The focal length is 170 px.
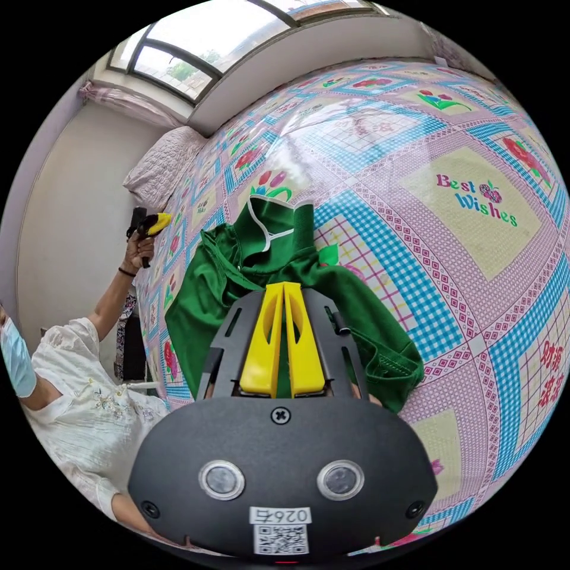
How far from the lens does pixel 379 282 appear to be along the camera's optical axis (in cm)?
20.5

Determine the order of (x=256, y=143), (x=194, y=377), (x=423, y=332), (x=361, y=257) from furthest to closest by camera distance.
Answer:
1. (x=256, y=143)
2. (x=194, y=377)
3. (x=361, y=257)
4. (x=423, y=332)

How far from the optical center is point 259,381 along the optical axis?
2.41 inches

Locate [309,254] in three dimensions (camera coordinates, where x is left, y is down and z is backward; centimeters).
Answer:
(-3.3, -5.1, -24.3)

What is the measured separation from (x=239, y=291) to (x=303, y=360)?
284 mm

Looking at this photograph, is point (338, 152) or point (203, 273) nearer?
point (338, 152)

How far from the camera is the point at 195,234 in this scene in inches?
23.49

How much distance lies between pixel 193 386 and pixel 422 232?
58.8 centimetres

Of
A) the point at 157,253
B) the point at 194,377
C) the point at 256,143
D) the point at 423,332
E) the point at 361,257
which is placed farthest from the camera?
the point at 157,253

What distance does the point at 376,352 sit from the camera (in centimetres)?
14.9

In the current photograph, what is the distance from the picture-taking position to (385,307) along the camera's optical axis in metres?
0.19

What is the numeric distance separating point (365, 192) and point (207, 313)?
1.384 ft

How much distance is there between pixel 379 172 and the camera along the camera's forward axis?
0.23 meters

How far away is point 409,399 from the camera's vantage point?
15.3cm

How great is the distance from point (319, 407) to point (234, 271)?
1.080ft

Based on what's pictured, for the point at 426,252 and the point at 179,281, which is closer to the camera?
the point at 426,252

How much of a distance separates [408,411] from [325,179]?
0.42 m

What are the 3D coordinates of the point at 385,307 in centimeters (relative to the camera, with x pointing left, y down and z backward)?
(-12.2, 2.3, -18.6)

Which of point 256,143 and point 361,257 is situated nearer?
point 361,257

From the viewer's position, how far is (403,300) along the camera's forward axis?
0.599 feet

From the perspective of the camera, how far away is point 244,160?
0.53 m

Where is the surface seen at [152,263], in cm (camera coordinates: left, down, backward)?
(102.0, -19.3, -101.6)

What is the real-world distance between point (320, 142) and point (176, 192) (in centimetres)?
158.4
